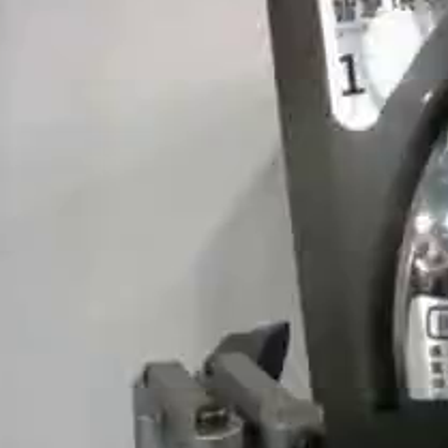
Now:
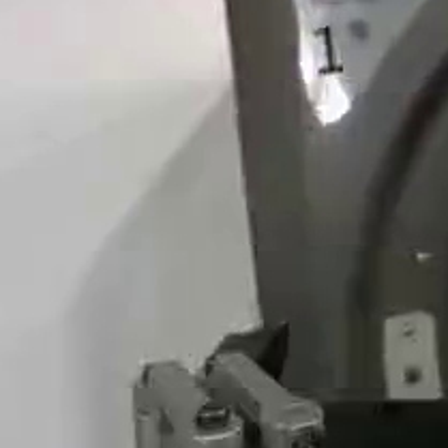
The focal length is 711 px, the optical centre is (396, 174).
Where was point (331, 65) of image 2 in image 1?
[353, 87]
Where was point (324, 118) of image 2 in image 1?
[348, 135]
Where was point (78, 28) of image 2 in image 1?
[192, 32]
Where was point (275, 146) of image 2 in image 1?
[309, 161]
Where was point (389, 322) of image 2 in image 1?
[407, 313]
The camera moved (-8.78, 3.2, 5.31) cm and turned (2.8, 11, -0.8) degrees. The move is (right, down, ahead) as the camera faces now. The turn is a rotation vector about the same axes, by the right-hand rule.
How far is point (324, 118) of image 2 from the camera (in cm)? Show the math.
Match in image 1: (348, 135)
Lens distortion: small
Corrected for the turn = (348, 135) rotated by (-2.8, -11, 0.8) degrees = (208, 168)
Disparity in x = 208 − 324 = -116 px
Pixels from centre = 208 − 396 = -188 px
Depth = (focal length × move right − pixels from centre × move ahead) / disparity = (711 × (-8.78) − (-188) × 5.31) / (-116) = (-6242.58 − (-998.28)) / (-116) = -5244.3 / (-116) = 45.2 cm
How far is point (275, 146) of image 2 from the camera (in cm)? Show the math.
Match in image 1: (309, 161)
Lens distortion: small
Corrected for the turn = (309, 161) rotated by (-2.8, -11, 0.8) degrees = (165, 194)
Disparity in x = 165 − 275 = -110 px
Pixels from centre = 165 − 396 = -231 px
Depth = (focal length × move right − pixels from centre × move ahead) / disparity = (711 × (-8.78) − (-231) × 5.31) / (-110) = (-6242.58 − (-1226.61)) / (-110) = -5015.97 / (-110) = 45.6 cm
